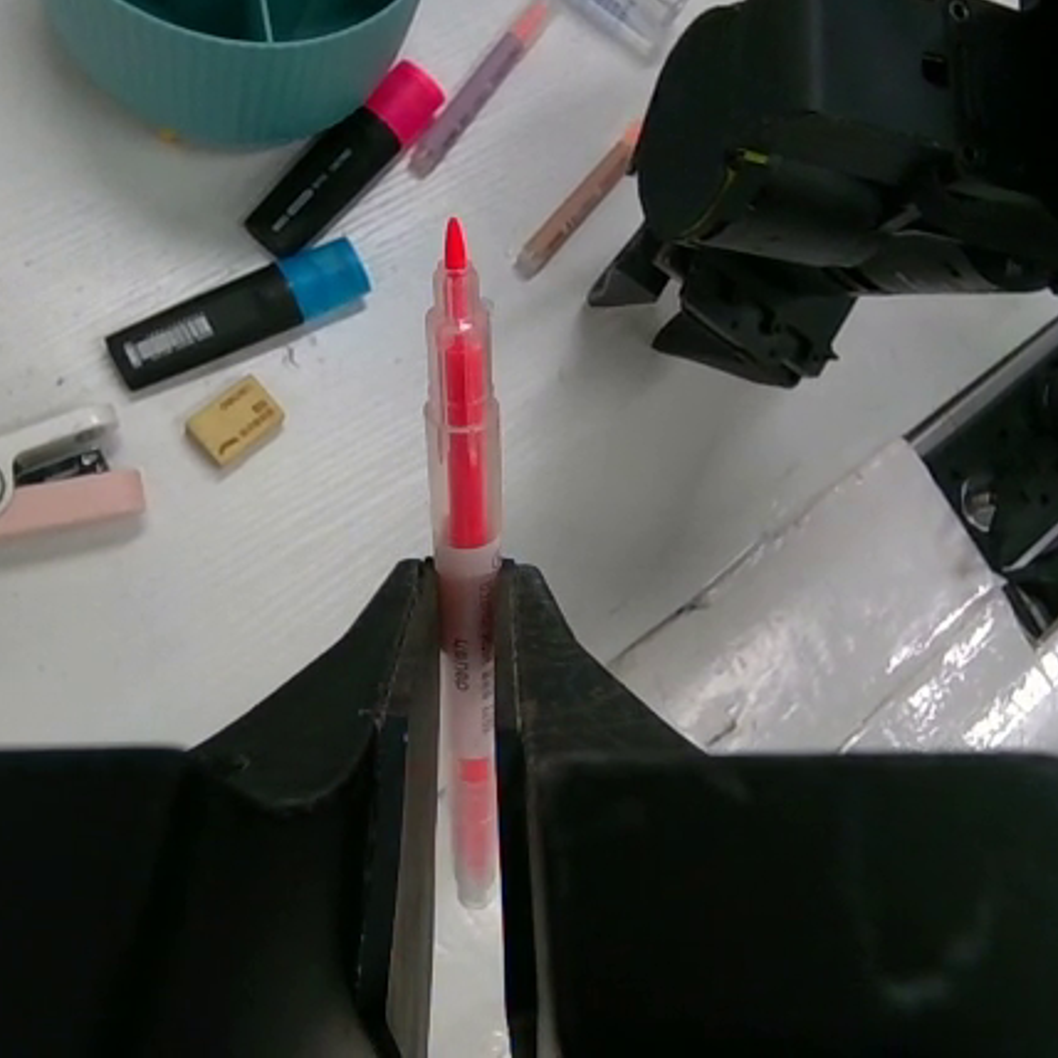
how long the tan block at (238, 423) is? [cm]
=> Estimated 3.6 centimeters.
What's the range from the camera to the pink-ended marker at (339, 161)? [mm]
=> It's about 400 millimeters away.
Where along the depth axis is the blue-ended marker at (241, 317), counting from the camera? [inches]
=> I'd estimate 14.8 inches.
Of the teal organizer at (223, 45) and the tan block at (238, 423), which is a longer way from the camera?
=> the tan block
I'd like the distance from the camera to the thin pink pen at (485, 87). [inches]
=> It's roughly 17.2 inches from the lens.
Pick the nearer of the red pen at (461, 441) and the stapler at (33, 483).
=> The red pen, I think.
